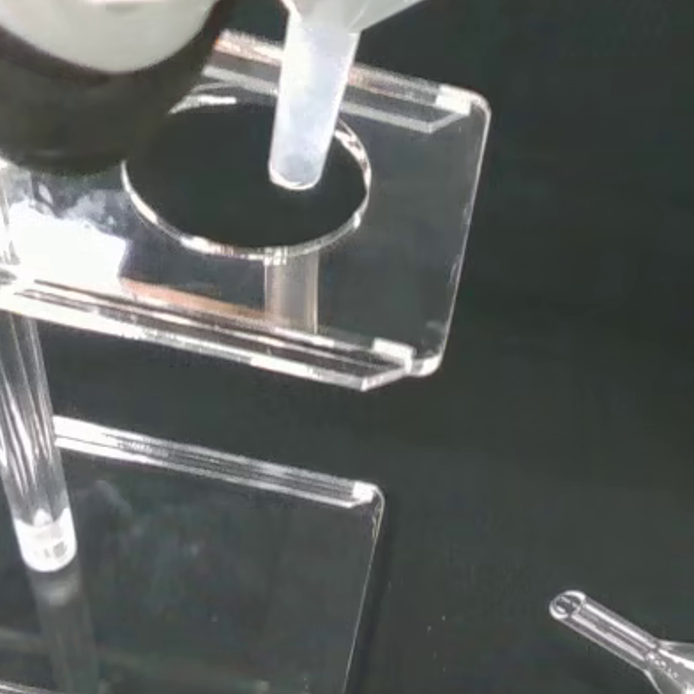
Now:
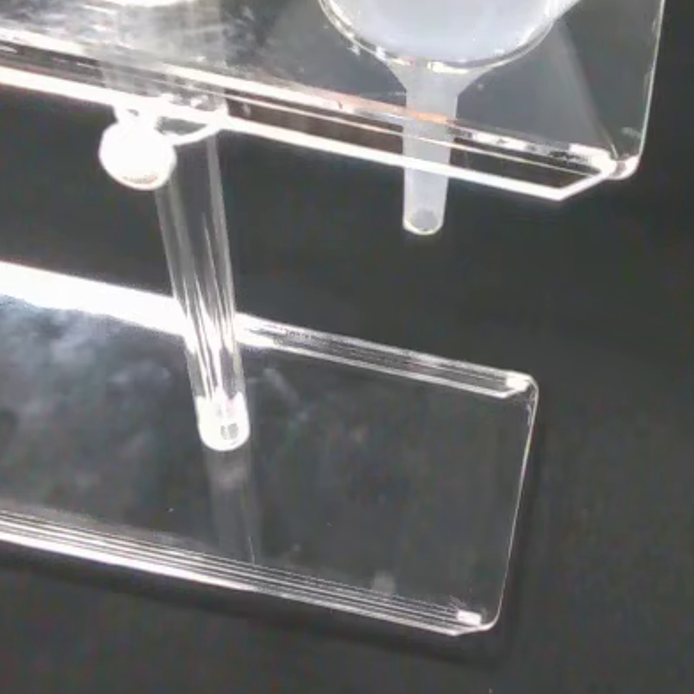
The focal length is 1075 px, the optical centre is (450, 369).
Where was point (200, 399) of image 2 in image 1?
[19, 522]
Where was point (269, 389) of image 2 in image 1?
[100, 502]
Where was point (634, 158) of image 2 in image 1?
[437, 355]
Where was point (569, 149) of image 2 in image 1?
[372, 346]
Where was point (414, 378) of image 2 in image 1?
[256, 488]
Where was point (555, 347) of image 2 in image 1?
[403, 452]
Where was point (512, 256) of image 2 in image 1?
hidden
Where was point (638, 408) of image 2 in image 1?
[484, 517]
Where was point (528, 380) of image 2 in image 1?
[374, 490]
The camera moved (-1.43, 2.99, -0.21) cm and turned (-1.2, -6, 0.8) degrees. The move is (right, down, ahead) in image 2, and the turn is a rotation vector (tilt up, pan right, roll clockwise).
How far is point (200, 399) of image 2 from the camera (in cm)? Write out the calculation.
In image 1: (19, 522)
Lens distortion: small
Corrected for the turn = (19, 522) rotated by (1.2, 6, -0.8) degrees = (148, 499)
Disparity in y = 499 − 399 = 100 px
Pixels from centre = 499 − 369 = 130 px
Depth = (focal length × move down − pixels from centre × move ahead) / disparity = (1075 × 2.99 − 130 × (-0.21)) / 100 = (3214.25 − (-27.3)) / 100 = 3241.55 / 100 = 32.4 cm
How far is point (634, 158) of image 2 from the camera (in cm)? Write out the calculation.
In image 1: (437, 355)
Lens distortion: small
Corrected for the turn = (437, 355) rotated by (1.2, 6, -0.8) degrees = (550, 332)
Disparity in y = 332 − 158 = 174 px
Pixels from centre = 332 − 369 = -37 px
Depth = (focal length × move down − pixels from centre × move ahead) / disparity = (1075 × 2.99 − (-37) × (-0.21)) / 174 = (3214.25 − 7.77) / 174 = 3206.48 / 174 = 18.4 cm
